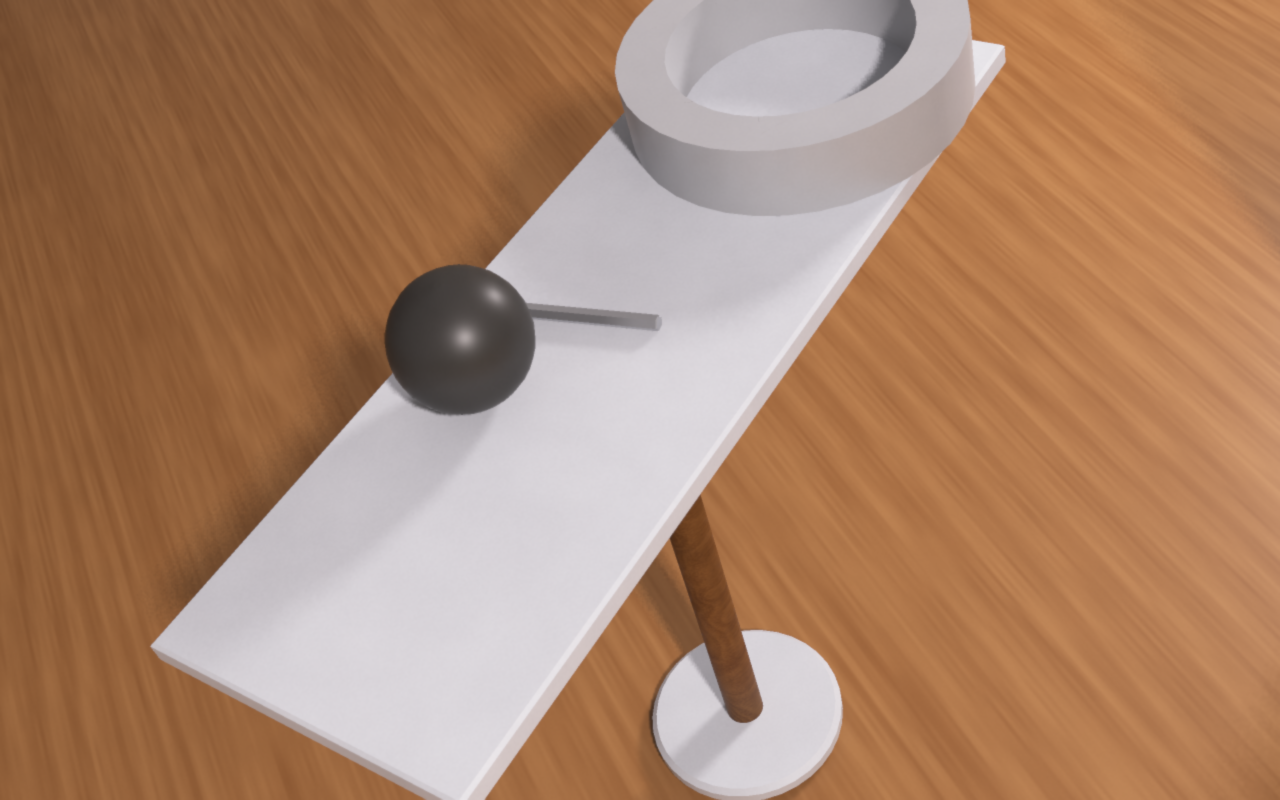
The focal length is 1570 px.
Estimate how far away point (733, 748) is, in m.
0.58
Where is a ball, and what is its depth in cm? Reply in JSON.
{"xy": [460, 339], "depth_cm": 39.7}
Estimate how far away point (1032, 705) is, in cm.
57.1
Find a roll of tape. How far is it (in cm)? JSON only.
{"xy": [796, 145], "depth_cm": 43.5}
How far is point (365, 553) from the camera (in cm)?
39.9
